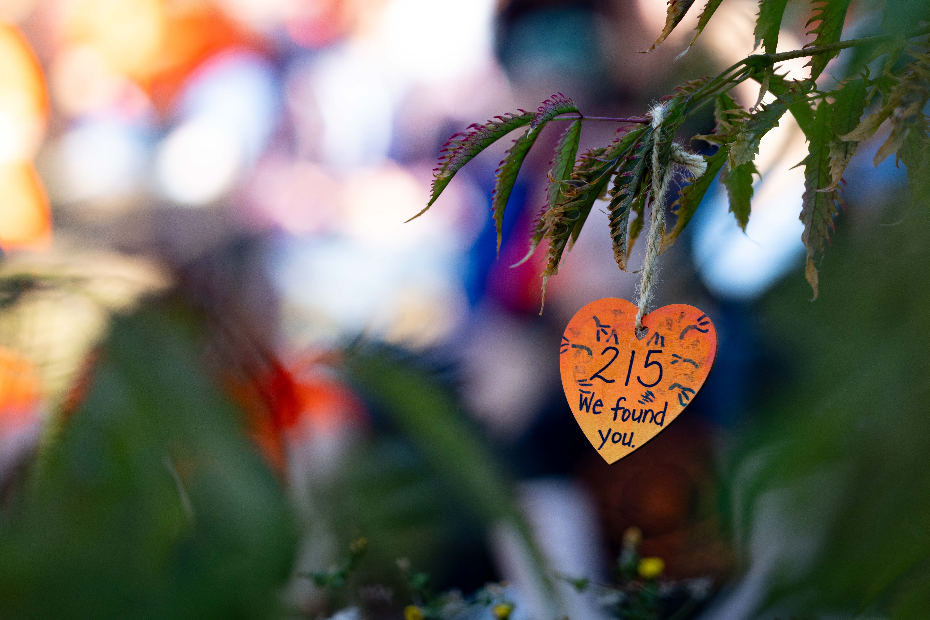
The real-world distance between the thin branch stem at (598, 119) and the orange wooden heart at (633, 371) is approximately eleven centimetres.
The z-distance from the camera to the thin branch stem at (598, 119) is thirty centimetres.
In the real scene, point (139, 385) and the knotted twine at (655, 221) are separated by thirty-seven centimetres, point to point.
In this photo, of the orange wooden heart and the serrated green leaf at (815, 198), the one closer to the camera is the serrated green leaf.
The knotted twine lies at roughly twenty-nine centimetres from the camera.
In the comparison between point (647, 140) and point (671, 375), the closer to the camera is point (647, 140).
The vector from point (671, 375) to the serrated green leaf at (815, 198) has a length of ten centimetres.
